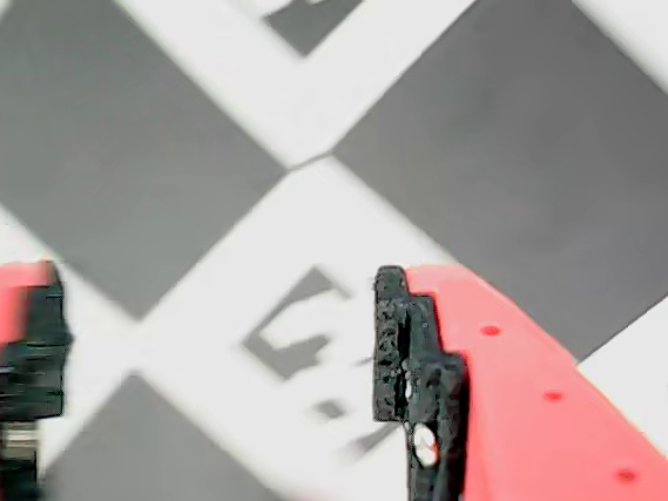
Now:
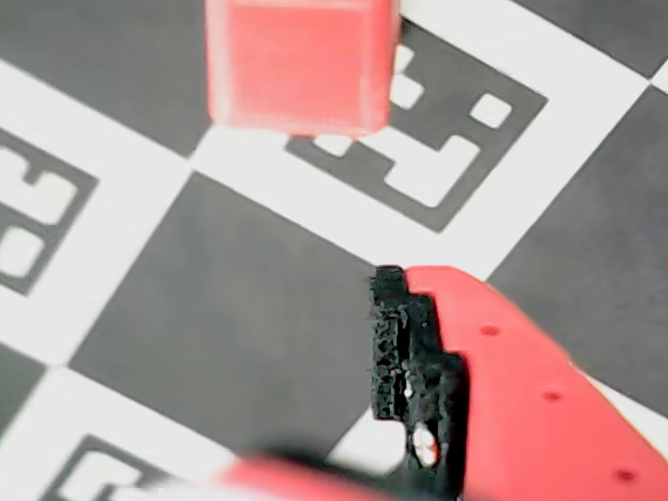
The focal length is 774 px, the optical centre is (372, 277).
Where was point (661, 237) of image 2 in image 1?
out of view
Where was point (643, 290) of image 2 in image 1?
out of view
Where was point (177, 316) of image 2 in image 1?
out of view
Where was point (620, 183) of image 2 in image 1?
out of view
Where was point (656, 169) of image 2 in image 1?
out of view
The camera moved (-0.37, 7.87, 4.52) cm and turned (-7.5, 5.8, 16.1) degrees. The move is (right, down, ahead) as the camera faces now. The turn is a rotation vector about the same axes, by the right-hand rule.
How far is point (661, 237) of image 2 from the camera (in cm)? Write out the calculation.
Match in image 1: out of view, so can't triangulate
Depth by eye ≈ 16.1 cm
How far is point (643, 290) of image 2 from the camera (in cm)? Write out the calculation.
Match in image 1: out of view, so can't triangulate
Depth by eye ≈ 16.7 cm
